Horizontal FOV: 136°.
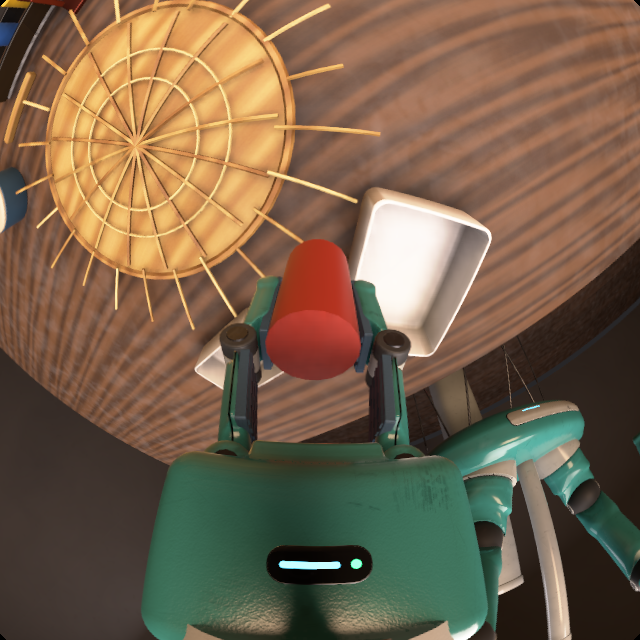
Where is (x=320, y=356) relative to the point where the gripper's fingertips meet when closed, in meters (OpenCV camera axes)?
(0.003, 0.018, -0.033)

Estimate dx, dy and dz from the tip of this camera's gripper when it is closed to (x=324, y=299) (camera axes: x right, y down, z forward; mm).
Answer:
(4, -4, -40)

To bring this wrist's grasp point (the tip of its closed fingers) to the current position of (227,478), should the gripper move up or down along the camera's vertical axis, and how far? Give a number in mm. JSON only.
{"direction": "down", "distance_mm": 36}

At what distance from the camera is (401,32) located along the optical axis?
144mm

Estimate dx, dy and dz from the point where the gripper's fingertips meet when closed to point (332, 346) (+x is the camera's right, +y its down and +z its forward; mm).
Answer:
(7, 14, -36)

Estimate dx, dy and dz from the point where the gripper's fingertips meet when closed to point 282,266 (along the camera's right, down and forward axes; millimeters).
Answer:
(-43, -60, 181)

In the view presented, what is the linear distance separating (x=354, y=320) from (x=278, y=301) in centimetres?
3.2

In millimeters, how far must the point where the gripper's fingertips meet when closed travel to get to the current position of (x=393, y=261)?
204

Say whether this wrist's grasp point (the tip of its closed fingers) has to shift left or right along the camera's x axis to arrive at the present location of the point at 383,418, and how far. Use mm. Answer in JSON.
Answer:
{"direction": "right", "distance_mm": 22}

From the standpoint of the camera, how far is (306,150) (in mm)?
232

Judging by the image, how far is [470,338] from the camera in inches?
15.44

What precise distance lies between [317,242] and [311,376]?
0.239ft

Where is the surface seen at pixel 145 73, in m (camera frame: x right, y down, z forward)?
(-0.177, -0.249, 0.149)

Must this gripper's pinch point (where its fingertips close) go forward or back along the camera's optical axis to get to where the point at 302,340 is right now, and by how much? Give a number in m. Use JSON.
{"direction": "back", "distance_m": 0.038}

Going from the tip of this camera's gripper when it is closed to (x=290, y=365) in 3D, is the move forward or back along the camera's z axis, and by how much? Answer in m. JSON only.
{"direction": "back", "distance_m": 0.030}

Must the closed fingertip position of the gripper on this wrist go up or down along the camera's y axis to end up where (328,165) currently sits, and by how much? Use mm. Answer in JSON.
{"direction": "up", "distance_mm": 152}

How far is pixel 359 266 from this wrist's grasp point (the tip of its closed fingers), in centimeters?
12.9

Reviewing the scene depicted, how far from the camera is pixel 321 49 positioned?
16.3 centimetres

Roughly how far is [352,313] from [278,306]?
29mm

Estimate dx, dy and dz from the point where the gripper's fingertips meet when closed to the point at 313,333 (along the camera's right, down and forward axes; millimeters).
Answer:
(0, 9, -40)
